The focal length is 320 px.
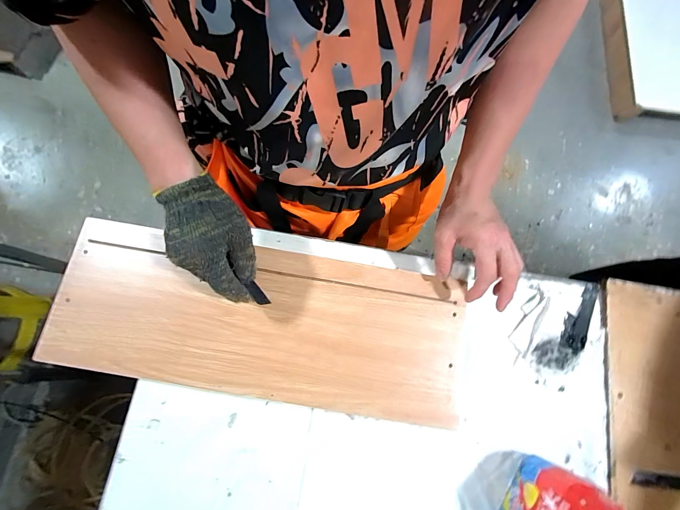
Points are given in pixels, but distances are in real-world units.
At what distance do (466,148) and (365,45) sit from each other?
19.4 centimetres

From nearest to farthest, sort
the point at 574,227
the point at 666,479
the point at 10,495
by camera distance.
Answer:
the point at 666,479, the point at 10,495, the point at 574,227

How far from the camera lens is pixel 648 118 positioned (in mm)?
1475

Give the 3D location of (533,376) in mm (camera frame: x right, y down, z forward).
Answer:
(259, 162, 421)

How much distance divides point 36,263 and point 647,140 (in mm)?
2635

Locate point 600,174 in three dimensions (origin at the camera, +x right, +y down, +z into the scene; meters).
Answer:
(1.178, -0.363, 1.427)

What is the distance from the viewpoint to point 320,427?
15.85 inches

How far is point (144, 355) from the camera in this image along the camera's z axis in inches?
15.03

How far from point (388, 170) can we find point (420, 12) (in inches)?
5.87

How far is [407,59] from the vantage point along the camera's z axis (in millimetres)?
230

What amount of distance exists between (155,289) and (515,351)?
0.489 metres

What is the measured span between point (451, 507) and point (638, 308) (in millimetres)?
373

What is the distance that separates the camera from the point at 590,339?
0.429 m

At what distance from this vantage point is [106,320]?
396mm

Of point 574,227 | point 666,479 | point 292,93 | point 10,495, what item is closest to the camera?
point 292,93

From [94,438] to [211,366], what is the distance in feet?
3.378

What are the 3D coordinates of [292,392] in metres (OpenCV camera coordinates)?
(-0.057, 0.166, 0.382)

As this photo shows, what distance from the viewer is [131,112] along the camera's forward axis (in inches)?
11.86

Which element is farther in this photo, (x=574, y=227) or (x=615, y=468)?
(x=574, y=227)

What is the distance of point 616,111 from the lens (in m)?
1.463

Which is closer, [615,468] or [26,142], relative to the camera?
[615,468]

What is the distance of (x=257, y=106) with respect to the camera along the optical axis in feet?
0.856

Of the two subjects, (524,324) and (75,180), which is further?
(75,180)
